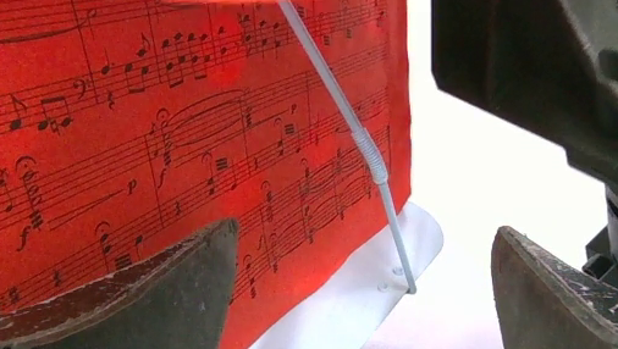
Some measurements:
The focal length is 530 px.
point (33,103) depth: 5 in
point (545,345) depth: 4 in
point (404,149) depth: 10 in
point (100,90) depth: 5 in
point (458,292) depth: 29 in
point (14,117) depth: 4 in
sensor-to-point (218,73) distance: 6 in
